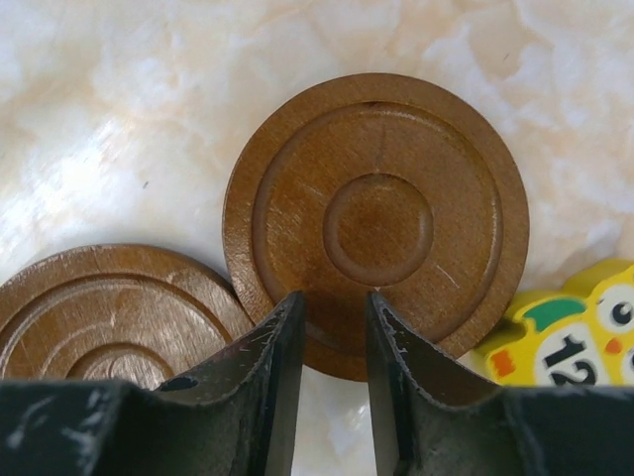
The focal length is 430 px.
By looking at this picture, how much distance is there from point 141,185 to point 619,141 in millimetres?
185

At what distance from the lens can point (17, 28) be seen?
0.520 ft

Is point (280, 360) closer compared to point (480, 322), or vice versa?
point (280, 360)

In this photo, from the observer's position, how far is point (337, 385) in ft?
0.532

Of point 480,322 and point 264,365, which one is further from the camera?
point 480,322

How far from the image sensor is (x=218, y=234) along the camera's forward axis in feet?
0.528

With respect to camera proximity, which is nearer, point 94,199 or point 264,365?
point 264,365

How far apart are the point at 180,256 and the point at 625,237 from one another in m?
0.172

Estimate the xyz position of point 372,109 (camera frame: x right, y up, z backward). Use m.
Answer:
(0.020, 0.046, -0.154)

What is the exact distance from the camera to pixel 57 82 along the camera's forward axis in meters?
0.159

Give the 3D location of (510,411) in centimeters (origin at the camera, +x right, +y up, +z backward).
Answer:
(1.5, -1.3, -3.2)

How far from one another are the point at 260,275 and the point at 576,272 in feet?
0.404

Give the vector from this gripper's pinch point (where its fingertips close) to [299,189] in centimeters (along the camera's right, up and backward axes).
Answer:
(-1.2, 3.9, -0.7)

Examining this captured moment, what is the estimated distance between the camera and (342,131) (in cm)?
15.4

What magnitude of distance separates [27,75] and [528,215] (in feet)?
0.617

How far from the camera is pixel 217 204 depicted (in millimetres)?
161

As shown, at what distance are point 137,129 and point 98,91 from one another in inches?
0.75

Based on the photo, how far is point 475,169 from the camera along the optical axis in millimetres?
154

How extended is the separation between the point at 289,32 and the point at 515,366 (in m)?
0.146

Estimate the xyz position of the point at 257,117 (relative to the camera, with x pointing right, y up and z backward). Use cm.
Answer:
(-2.2, 4.4, -16.0)

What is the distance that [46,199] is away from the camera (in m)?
0.160

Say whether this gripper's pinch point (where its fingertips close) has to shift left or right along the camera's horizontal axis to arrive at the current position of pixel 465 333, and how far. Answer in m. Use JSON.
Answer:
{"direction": "right", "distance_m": 0.048}

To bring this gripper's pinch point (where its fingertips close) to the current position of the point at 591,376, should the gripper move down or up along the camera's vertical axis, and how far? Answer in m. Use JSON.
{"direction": "down", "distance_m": 0.028}

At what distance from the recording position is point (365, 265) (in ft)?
0.516

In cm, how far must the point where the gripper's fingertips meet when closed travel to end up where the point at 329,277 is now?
1.1
